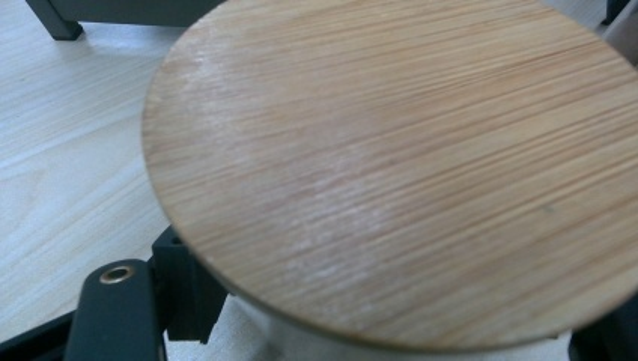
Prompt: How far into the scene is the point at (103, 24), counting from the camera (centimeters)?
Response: 17.8 cm.

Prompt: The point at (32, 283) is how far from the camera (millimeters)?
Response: 100 mm.

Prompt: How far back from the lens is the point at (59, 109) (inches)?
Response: 5.5 in.

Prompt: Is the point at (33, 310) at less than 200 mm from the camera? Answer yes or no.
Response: Yes.

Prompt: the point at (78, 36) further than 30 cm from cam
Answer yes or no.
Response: No.

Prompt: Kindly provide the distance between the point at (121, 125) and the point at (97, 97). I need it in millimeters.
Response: 23 mm.

